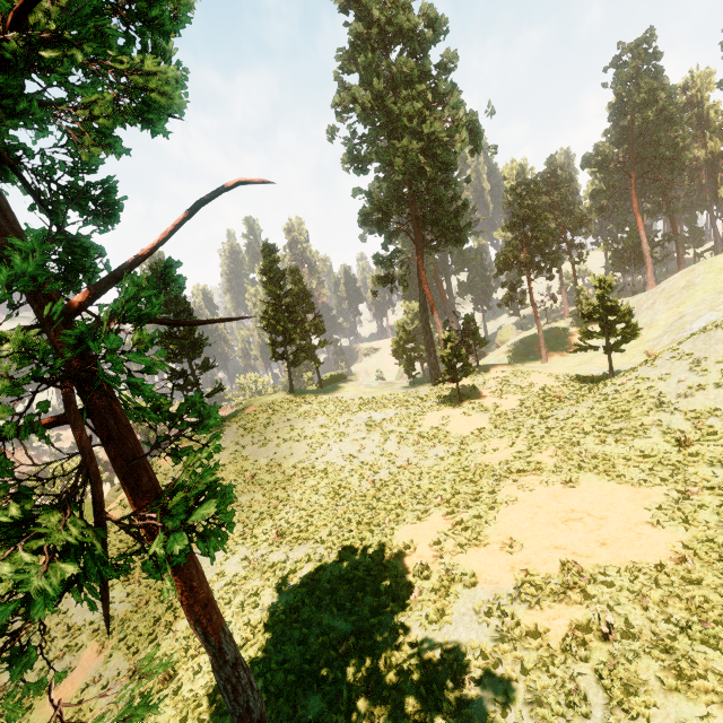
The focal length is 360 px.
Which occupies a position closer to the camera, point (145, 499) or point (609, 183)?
point (145, 499)

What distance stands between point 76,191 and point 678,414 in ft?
72.7

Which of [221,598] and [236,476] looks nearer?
[221,598]

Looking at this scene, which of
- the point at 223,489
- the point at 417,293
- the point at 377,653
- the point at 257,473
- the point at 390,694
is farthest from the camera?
the point at 417,293

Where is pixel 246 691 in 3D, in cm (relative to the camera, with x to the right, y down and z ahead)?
(-212, 611, 668)

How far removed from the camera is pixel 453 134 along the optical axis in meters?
32.3

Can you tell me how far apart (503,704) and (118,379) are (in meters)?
10.5

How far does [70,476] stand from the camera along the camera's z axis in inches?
1873

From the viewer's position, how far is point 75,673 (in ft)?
51.8

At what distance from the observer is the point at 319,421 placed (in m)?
34.0

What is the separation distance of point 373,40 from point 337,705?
4378cm

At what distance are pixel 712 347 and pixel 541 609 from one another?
54.0 feet

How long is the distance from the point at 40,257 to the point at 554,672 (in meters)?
11.6

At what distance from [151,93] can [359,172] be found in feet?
111

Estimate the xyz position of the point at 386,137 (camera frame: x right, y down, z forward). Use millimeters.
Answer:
(2509, -22137, 35688)

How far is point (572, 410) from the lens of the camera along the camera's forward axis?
21.3 metres

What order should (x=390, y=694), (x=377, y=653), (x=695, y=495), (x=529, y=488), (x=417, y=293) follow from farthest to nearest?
(x=417, y=293)
(x=529, y=488)
(x=695, y=495)
(x=377, y=653)
(x=390, y=694)

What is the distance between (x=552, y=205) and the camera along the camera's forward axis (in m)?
56.3

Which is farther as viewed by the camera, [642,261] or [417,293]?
[417,293]

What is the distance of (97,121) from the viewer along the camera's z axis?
5.00m

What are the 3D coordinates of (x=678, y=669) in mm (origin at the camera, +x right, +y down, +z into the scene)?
(6174, 5998, 7043)

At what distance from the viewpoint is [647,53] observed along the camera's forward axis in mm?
52250

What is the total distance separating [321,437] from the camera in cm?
3138
